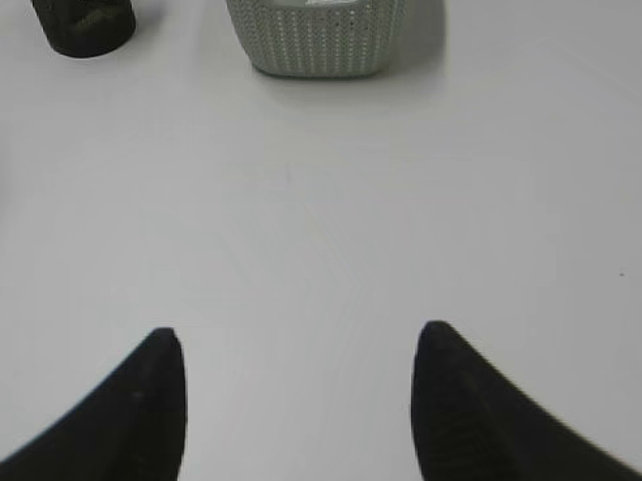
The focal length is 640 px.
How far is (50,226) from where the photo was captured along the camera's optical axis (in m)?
0.439

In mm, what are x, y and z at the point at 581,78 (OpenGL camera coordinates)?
(204, 127, -510)

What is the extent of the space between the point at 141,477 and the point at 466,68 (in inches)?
19.17

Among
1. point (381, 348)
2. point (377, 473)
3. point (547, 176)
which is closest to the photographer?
point (377, 473)

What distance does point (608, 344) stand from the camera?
0.373 meters

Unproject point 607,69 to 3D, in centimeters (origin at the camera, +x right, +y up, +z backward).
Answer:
(22.6, 13.5, -51.6)

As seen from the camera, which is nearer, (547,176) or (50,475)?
(50,475)

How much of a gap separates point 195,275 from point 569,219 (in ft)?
0.815

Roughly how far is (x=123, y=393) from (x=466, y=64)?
0.488 metres

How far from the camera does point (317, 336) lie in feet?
1.251

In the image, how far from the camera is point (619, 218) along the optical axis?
1.401 ft

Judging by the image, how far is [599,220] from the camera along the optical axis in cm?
42.7

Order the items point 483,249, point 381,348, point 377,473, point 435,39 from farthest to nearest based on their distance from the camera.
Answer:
1. point 435,39
2. point 483,249
3. point 381,348
4. point 377,473

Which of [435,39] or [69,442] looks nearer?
[69,442]

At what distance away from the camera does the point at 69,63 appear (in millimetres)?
545

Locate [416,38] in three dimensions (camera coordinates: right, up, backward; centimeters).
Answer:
(8.1, 17.2, -54.8)

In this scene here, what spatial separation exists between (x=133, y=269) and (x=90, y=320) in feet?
0.139

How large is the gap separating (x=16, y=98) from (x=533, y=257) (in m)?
0.418

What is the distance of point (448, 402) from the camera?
9.9 centimetres

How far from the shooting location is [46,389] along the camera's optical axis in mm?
367

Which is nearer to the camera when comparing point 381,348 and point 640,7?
point 381,348

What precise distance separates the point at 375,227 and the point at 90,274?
7.43 inches

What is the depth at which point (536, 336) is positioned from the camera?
37.7 cm
